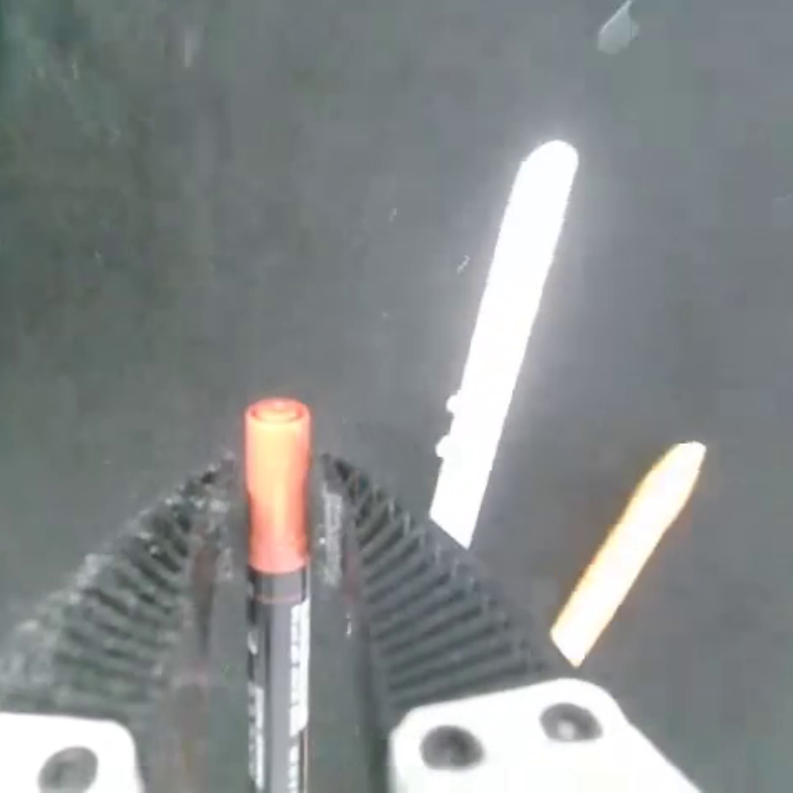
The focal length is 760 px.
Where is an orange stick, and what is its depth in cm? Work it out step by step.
Position in the image: (629, 550)
Opposite edges: (607, 535), (647, 560)
Size in the image = √((647 − 607)² + (560 − 535)²) = 47 px
True size ≈ 1.5 cm
Distance = focal length × true size / size in the image = 760 × 1.5 / 47 = 24.3 cm
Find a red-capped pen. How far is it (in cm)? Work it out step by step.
Position in the image: (278, 466)
Opposite edges: (249, 595), (308, 595)
Size in the image = 308 − 249 = 59 px
True size ≈ 1.0 cm
Distance = focal length × true size / size in the image = 760 × 1.0 / 59 = 12.9 cm
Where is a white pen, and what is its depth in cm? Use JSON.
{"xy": [503, 340], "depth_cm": 21.2}
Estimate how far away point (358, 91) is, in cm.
19.6
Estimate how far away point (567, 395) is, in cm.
21.8
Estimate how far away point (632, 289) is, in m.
0.217
